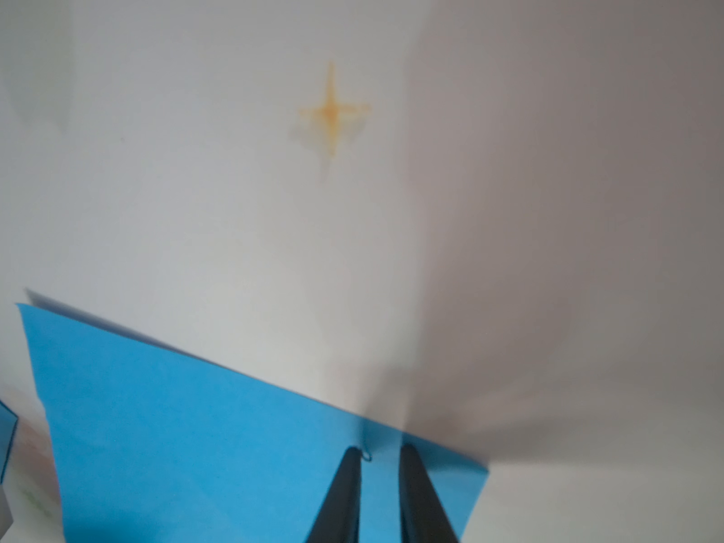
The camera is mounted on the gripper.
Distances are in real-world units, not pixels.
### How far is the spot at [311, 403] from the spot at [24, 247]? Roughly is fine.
0.13 m.

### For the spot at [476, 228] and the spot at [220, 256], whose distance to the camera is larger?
The spot at [220, 256].

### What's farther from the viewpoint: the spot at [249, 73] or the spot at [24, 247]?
The spot at [24, 247].

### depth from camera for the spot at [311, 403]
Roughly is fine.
0.10 m.

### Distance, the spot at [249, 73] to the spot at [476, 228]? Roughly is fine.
0.06 m.

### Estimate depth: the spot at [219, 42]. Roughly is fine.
0.07 m.

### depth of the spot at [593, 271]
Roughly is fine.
0.06 m.

